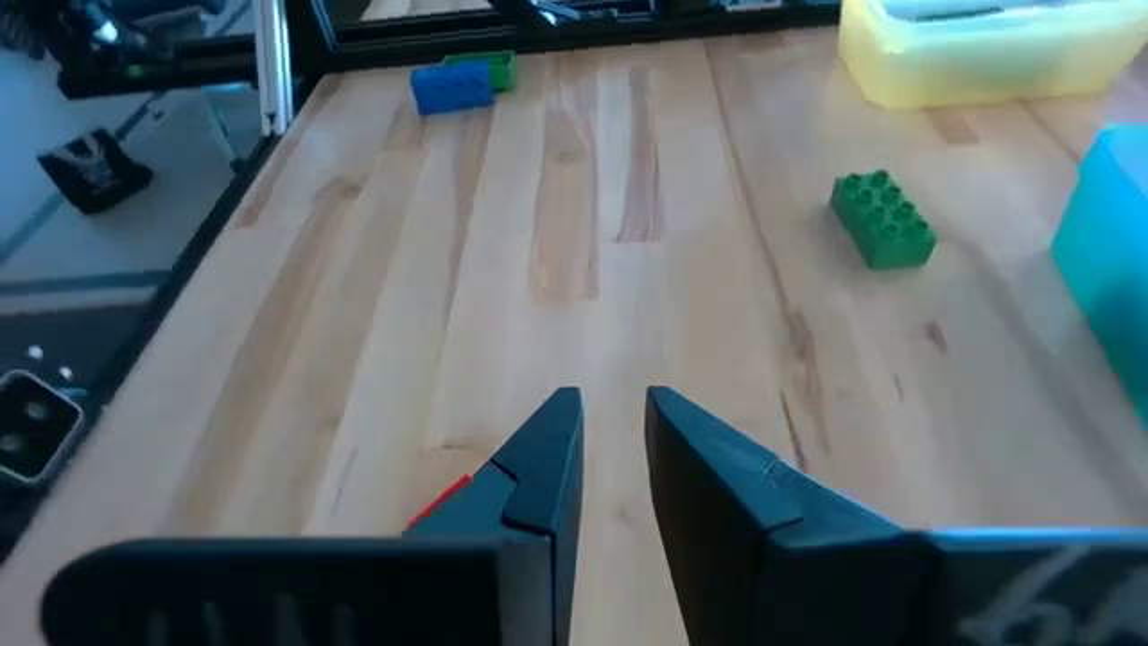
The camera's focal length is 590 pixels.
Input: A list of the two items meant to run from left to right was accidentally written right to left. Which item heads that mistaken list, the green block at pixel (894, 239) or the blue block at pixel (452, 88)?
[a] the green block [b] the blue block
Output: [a] the green block
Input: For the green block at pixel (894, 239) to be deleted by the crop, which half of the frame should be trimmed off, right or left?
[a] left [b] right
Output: [b] right
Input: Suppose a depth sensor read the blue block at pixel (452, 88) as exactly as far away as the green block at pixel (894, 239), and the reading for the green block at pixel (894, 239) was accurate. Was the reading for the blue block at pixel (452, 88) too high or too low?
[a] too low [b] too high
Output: [a] too low
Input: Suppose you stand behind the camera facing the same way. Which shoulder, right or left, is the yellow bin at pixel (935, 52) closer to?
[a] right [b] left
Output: [a] right
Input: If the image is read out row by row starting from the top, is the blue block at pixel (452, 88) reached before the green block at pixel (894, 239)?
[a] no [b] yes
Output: [b] yes
